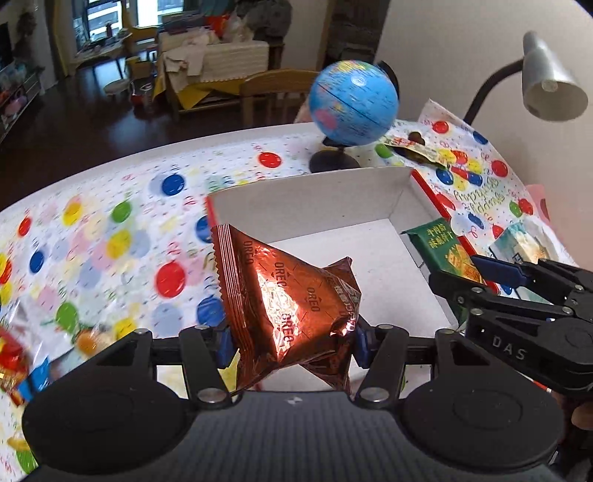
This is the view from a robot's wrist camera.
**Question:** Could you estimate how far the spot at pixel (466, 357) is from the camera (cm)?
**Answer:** Approximately 7.7 centimeters.

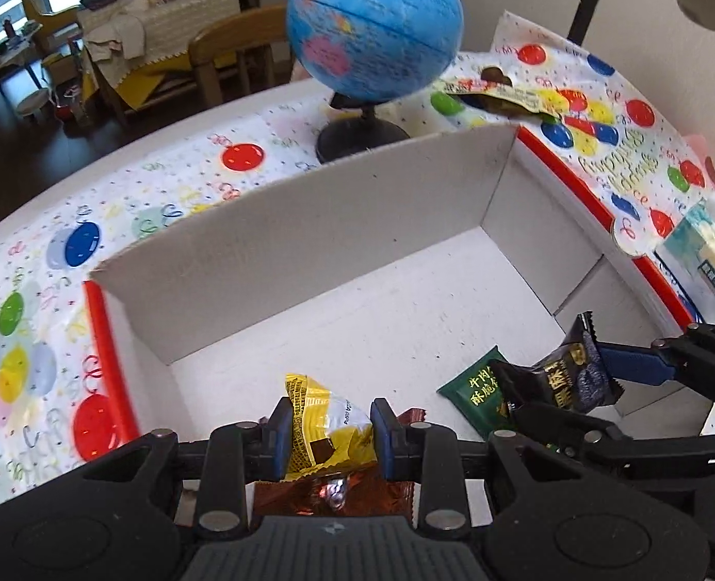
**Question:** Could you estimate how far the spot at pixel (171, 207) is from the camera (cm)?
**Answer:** Approximately 31.9 centimeters.

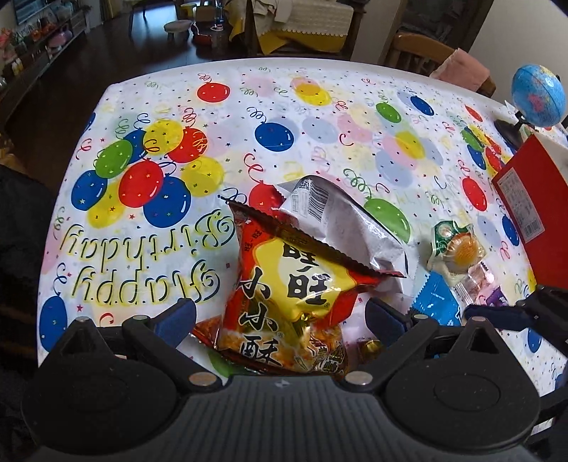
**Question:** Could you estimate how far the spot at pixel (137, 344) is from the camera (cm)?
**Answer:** Approximately 7.6 centimeters.

